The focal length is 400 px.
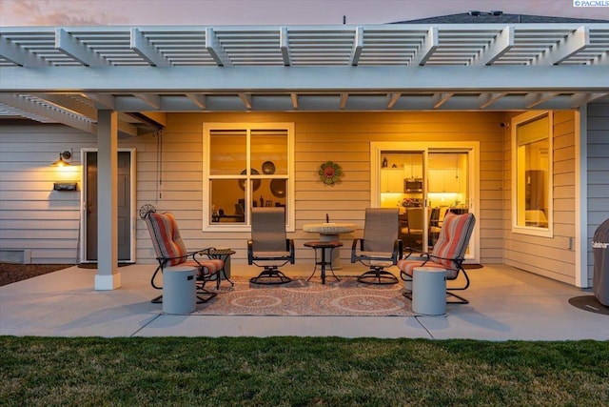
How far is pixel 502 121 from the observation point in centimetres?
730

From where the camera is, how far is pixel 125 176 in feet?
24.6

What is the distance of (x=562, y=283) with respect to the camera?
5.63 metres

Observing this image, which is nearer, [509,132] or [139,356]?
[139,356]

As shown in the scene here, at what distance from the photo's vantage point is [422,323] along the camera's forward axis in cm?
378

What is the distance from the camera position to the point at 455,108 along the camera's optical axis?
5.36 metres

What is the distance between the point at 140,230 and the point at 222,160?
198 cm

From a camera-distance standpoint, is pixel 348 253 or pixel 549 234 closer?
pixel 549 234

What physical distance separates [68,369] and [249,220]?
15.6 ft

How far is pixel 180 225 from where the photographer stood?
731cm

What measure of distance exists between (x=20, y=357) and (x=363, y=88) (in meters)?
3.59

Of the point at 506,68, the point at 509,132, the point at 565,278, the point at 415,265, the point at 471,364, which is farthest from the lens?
the point at 509,132

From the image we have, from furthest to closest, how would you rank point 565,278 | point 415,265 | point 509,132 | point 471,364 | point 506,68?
1. point 509,132
2. point 565,278
3. point 415,265
4. point 506,68
5. point 471,364

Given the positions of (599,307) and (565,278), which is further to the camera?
(565,278)

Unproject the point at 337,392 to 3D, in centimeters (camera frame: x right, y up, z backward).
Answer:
(20, -114, -240)

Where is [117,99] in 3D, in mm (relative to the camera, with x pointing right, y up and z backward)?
(-2472, 1371, -5270)

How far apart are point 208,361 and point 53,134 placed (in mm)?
6664

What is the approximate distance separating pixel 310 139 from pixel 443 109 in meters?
2.62

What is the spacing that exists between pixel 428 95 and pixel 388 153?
97.6 inches

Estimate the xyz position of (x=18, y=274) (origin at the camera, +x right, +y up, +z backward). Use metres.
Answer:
(-4.60, -1.15, -6.42)

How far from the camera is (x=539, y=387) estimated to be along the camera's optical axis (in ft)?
8.08

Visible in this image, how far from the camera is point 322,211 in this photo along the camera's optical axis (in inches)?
287

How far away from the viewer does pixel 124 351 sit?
304cm
